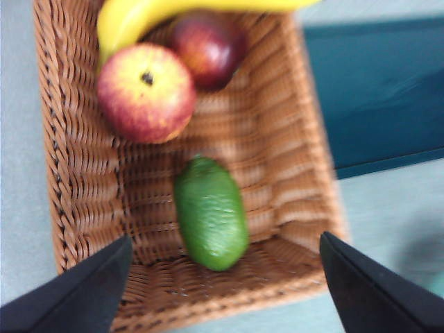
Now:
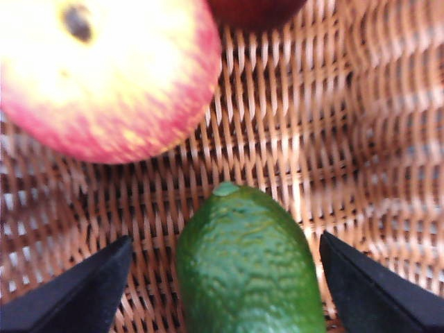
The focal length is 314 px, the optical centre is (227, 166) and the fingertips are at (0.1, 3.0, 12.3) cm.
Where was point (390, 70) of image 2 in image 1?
[275, 109]
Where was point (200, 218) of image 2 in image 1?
[186, 170]
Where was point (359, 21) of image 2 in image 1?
[261, 89]
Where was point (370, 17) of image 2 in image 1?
[265, 87]
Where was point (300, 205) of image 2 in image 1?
[237, 180]
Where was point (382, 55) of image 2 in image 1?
[272, 102]
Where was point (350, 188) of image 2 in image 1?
[263, 171]
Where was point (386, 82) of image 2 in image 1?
[273, 115]
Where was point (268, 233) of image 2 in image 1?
[218, 177]
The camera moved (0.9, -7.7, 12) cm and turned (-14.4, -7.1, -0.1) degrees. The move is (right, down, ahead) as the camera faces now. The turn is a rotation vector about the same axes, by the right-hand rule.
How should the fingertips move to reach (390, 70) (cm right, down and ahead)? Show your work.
Same point in image 1: (275, 109)
Lens distortion: small
Without the rotation = (275, 109) rotated by (14.4, 7.1, 0.1) degrees = (322, 19)
Parallax in x = 322 − 390 = -68 px
Pixels from centre = 322 − 227 = 95 px
Depth = (focal length × move right − pixels from centre × move ahead) ÷ parallax = (314 × 0.9 − 95 × 12) ÷ (-68) = (282.6 − 1140) ÷ (-68) = -857.4 ÷ (-68) = 12.6 cm
Right of the camera = (x − centre x) × depth ÷ focal length = (390 − 227) × 12.6 ÷ 314 = 6.5 cm
Down from the camera = (y − centre y) × depth ÷ focal length = (70 − 166) × 12.6 ÷ 314 = -3.9 cm
From the fingertips = (right, down, depth) − fingertips = (6.5, -3.9, 12.6) − (0.1, 3.0, 12.3) = (6.4, -6.9, 0.3) cm
Between the fingers? no
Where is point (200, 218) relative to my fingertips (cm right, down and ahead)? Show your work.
Same point in image 1: (186, 170)
Lens distortion: small
Without the rotation = (186, 170) rotated by (14.4, 7.1, 0.1) degrees = (225, 90)
Parallax in y = 90 − 218 = -128 px
Pixels from centre = 90 − 166 = -76 px
Depth = (focal length × move down − pixels from centre × move ahead) ÷ parallax = (314 × (-7.7) − (-76) × 12) ÷ (-128) = (-2417.8 − (-912)) ÷ (-128) = -1505.8 ÷ (-128) = 11.8 cm
Right of the camera = (x − centre x) × depth ÷ focal length = (200 − 227) × 11.8 ÷ 314 = -1.0 cm
Down from the camera = (y − centre y) × depth ÷ focal length = (218 − 166) × 11.8 ÷ 314 = 2.0 cm
From the fingertips = (right, down, depth) − fingertips = (-1.0, 2.0, 11.8) − (0.1, 3.0, 12.3) = (-1.1, -1.0, -0.5) cm
Between the fingers? maybe
